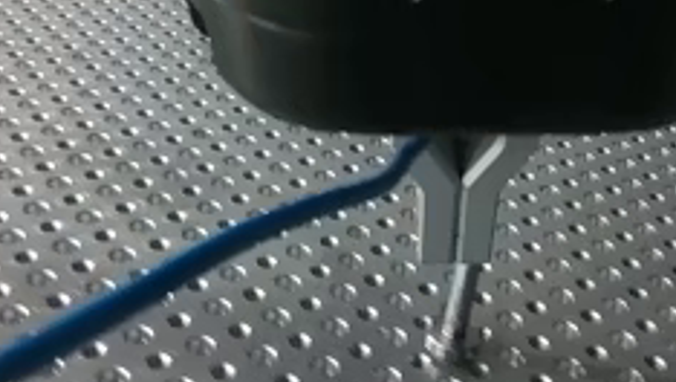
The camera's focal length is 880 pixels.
Distance between the surface at [157, 221] and the surface at [657, 322] please
I need it in centimeters.
about 19.0 cm
What's the distance from my viewpoint to the surface at [258, 192] (centimeters)?
about 36.6 cm
which one closer to camera, the surface at [443, 337] or the surface at [561, 256]?
the surface at [443, 337]
How far away from the viewer does the surface at [157, 221] sit (centimeters)?
about 33.9 cm
Camera-to-surface at [657, 322] range (centimeters)?
about 31.5 cm
Say how far the surface at [258, 192] is from the surface at [486, 285]. I need it in centimeters.
about 10.4 cm
Please report the distance between the lens and the surface at [151, 241]. I need it in centimeters.
about 32.8 cm
